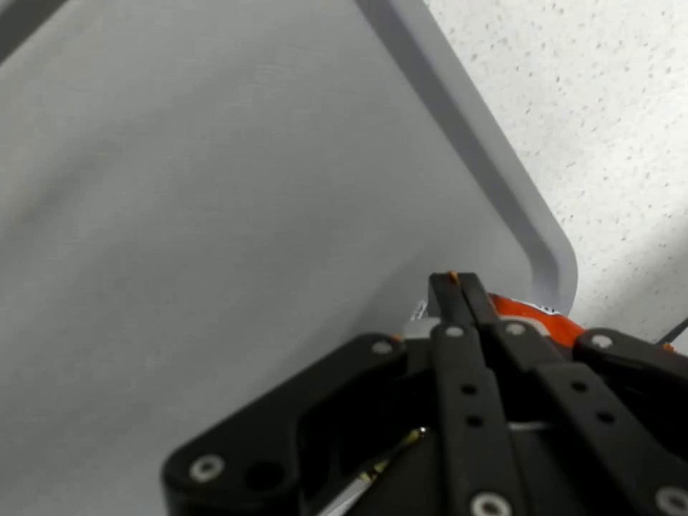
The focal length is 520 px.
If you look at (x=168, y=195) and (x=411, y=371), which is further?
(x=168, y=195)

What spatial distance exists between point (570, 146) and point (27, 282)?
27.3 centimetres

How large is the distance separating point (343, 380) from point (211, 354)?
187 millimetres

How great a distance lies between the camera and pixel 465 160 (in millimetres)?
256

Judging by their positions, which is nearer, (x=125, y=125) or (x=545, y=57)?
(x=125, y=125)

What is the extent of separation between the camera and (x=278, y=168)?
9.48 inches

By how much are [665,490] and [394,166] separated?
198 mm

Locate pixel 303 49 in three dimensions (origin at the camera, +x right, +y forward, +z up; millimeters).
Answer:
(-17, 220, 88)

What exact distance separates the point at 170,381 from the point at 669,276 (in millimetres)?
306

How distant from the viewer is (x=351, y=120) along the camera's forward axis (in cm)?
23.7

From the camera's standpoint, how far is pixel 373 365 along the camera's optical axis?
0.112m

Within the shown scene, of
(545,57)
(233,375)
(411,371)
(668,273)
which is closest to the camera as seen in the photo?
(411,371)

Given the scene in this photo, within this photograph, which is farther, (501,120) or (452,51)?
(501,120)

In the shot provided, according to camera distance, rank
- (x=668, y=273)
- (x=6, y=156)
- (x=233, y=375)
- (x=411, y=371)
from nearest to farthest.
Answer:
(x=411, y=371) < (x=6, y=156) < (x=233, y=375) < (x=668, y=273)

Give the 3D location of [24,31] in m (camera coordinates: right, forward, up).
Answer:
(-0.118, 0.197, 0.084)

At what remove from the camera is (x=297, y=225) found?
0.836ft

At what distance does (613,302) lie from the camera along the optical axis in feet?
1.068

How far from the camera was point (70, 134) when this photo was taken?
0.217 m

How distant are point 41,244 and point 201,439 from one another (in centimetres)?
18.4

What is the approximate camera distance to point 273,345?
284 millimetres

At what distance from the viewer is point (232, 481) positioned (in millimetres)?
82

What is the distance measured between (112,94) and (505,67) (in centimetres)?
17.5

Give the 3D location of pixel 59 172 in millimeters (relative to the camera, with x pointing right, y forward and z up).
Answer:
(-119, 223, 36)
